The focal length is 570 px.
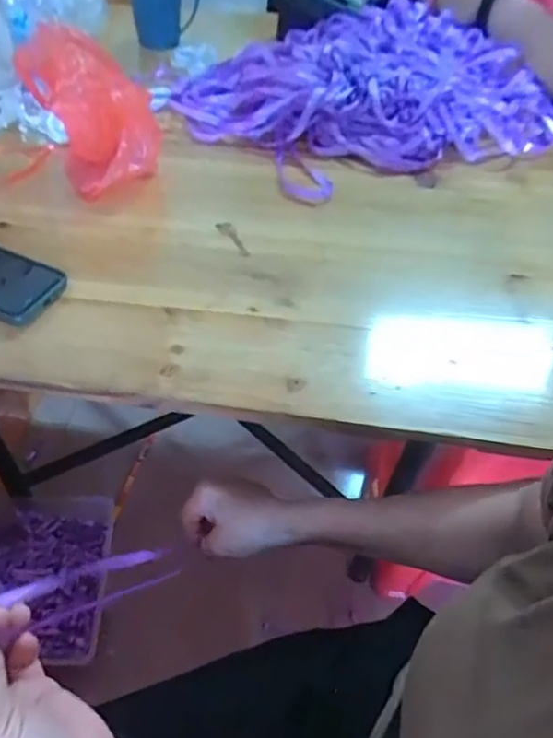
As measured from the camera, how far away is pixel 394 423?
467mm

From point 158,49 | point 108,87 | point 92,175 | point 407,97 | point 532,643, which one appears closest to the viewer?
point 532,643

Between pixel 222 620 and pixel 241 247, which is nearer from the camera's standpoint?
pixel 241 247

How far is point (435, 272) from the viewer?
1.980 feet

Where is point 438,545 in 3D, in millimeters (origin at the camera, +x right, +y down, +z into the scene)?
(130, 145, 472)

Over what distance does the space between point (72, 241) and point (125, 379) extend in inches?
8.27

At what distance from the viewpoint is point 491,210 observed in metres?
0.684

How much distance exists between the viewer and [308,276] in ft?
1.905

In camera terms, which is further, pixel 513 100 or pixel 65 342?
pixel 513 100

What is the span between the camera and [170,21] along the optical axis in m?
0.937

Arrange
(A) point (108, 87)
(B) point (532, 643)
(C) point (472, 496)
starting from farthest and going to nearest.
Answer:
(A) point (108, 87), (C) point (472, 496), (B) point (532, 643)

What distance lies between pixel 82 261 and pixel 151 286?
8.9 centimetres

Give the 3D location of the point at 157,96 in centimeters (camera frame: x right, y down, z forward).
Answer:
(-16.8, -37.5, 80.9)

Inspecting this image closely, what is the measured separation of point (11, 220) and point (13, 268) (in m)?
0.110

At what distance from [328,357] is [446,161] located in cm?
36.3

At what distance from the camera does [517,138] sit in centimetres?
76.8

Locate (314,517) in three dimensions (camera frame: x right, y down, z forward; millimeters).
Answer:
(32, 127, 485)

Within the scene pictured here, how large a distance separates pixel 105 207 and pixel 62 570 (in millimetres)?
692

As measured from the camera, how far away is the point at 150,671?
97.0 cm

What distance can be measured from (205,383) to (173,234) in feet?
0.693

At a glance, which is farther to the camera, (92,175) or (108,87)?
(92,175)

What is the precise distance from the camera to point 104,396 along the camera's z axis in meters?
0.474

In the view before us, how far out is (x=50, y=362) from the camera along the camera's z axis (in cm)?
47.6
